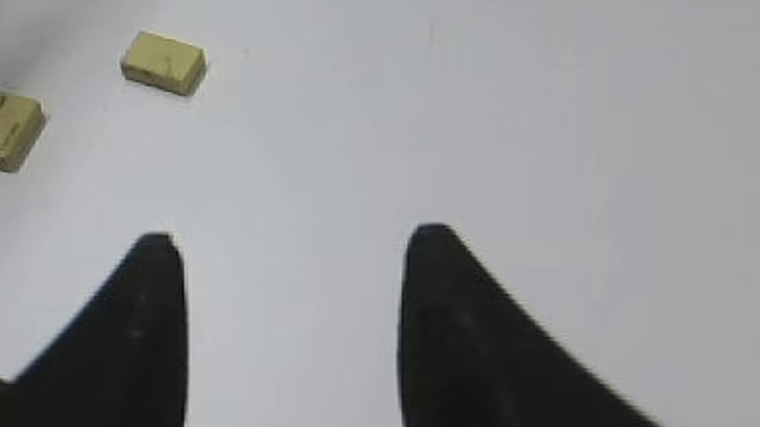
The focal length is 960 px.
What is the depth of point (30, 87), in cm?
42.7
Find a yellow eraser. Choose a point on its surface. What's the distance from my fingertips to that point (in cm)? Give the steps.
Where the fingertips would meet: pixel (296, 309), depth ≈ 12.1 cm
Yellow eraser: pixel (159, 63), depth ≈ 42.0 cm
Ahead = object depth − fingertip depth = 42.0 − 12.1 = 29.9 cm
Right of the fingertips ≈ -6.3 cm
Down from the fingertips ≈ -4.5 cm
Straight-line distance = √(ahead² + right² + down²) = √(29.9² + (-6.3)² + (-4.5)²) = 30.9 cm
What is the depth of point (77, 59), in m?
0.436
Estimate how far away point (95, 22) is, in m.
0.451
